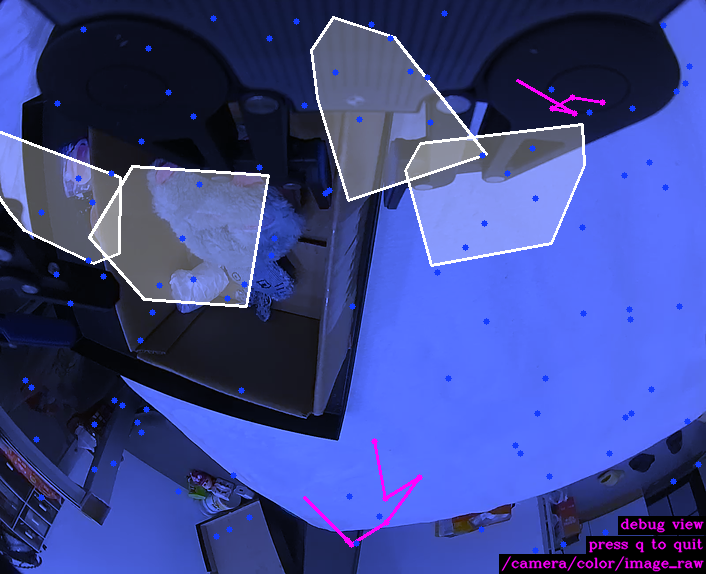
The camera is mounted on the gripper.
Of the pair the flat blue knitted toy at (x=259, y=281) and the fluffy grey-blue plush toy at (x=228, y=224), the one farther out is the flat blue knitted toy.
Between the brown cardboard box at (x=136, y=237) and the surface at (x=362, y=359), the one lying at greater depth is the surface at (x=362, y=359).
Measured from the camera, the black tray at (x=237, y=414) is 33.0 centimetres away.
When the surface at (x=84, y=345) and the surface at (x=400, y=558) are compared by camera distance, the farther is the surface at (x=400, y=558).
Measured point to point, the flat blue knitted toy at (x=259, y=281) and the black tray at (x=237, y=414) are 19.1 centimetres apart.
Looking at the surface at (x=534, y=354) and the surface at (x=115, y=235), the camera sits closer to the surface at (x=115, y=235).
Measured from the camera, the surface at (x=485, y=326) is 27.0 centimetres away.
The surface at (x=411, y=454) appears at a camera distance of 38.7 centimetres.
